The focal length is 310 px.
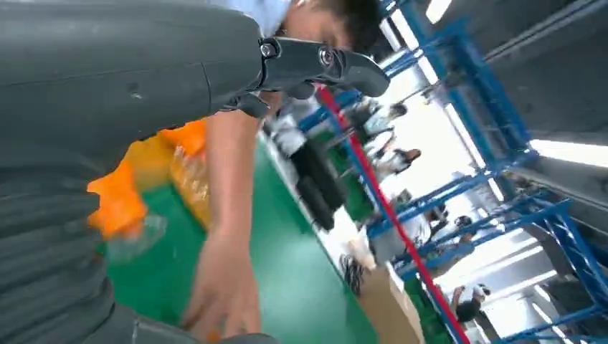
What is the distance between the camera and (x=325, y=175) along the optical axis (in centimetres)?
109.4

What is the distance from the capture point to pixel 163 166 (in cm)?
49.1

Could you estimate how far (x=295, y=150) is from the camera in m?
1.13
